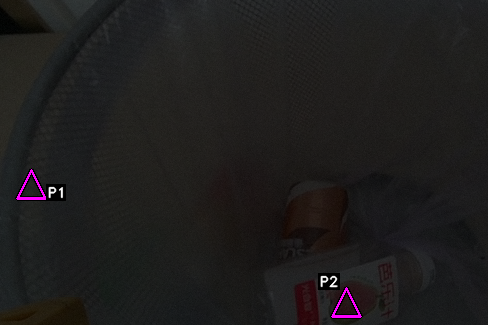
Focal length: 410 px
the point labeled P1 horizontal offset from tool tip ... 96mm to the left
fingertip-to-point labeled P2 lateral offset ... 39mm to the right
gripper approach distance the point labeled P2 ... 145mm
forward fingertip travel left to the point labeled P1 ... 62mm
